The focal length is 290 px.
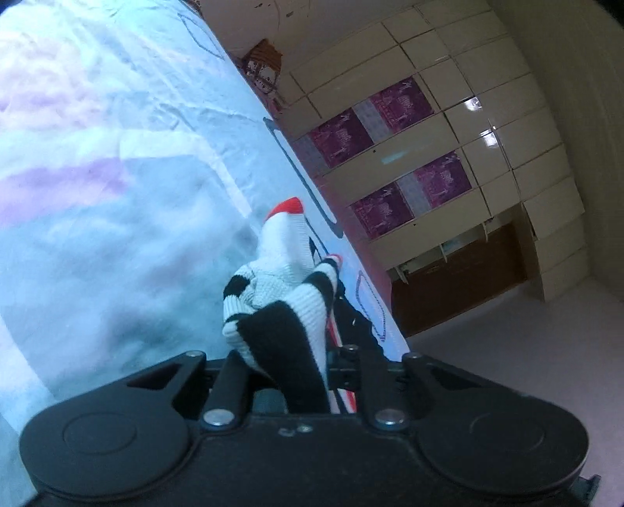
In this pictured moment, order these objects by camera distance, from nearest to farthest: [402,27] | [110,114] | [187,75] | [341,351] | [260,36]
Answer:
[341,351]
[110,114]
[187,75]
[260,36]
[402,27]

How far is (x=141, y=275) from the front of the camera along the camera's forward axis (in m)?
0.13

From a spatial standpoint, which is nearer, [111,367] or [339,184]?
[111,367]

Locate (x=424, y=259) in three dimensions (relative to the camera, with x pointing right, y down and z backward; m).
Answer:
(1.323, -0.077, -3.077)

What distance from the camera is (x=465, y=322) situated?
129.83 inches

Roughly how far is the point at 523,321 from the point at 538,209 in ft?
4.24

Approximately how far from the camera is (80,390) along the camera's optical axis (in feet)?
0.25

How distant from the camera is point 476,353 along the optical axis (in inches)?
108.53

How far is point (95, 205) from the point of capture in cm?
11.6

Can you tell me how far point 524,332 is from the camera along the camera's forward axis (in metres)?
2.51

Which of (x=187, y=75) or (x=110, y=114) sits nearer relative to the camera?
(x=110, y=114)

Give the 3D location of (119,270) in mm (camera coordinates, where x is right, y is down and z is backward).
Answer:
(-88, 2, -117)

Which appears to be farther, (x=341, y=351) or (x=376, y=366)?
(x=341, y=351)

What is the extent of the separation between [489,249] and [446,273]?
23.70 inches

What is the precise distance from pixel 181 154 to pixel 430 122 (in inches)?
100.76

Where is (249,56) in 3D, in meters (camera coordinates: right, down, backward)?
(-0.352, -1.298, -1.437)

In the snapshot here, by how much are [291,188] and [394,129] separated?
7.480 feet

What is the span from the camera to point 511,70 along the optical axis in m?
1.72

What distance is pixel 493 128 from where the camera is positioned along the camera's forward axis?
6.617 feet

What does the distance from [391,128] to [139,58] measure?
96.91 inches

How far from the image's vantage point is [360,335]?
0.36 m

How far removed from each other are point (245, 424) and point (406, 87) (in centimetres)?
269.6

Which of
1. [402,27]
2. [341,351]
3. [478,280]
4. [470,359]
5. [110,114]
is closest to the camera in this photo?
[341,351]
